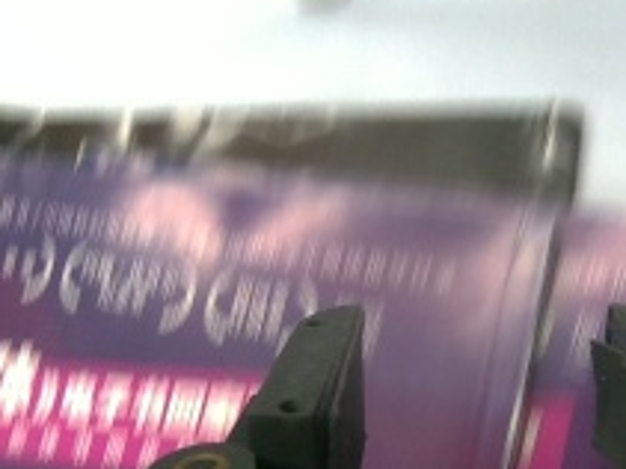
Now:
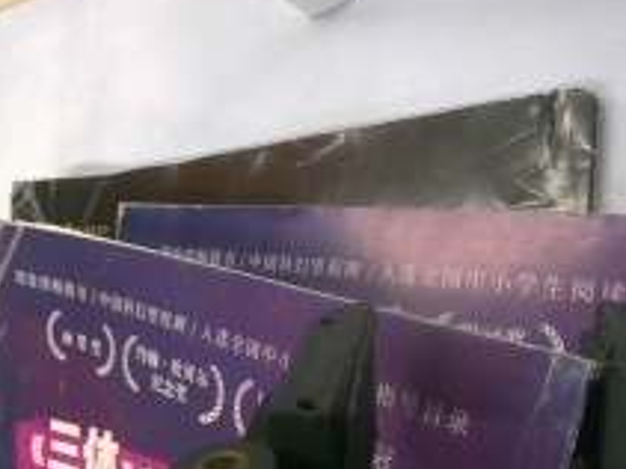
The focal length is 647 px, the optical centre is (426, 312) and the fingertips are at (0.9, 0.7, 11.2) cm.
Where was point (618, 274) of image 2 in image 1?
[600, 261]
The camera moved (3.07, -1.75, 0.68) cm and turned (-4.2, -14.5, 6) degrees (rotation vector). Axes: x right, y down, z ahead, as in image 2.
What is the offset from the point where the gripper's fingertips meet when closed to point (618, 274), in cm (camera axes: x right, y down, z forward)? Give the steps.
Same point in image 1: (600, 261)
Lens distortion: small
Without the rotation = (600, 261) rotated by (4.2, 14.5, -6) degrees = (785, 175)
Shift in x = 785 - 618 = 167 px
Pixels from centre = 785 - 426 = 359 px
Depth = (focal length · move right - pixels from centre · move ahead) / shift = (647 · 3.07 - 359 · 0.68) / 167 = (1986.29 - 244.12) / 167 = 1742.17 / 167 = 10.4 cm
Right of the camera = (x - centre x) · depth / focal length = (618 - 426) · 10.4 / 647 = 3.1 cm
Down from the camera = (y - centre y) · depth / focal length = (274 - 312) · 10.4 / 647 = -0.6 cm
Offset = (right, down, depth) - fingertips = (3.1, -0.6, 10.4) - (0.9, 0.7, 11.2) = (2.2, -1.3, -0.8) cm
Would closing now pinch that exact spot? maybe
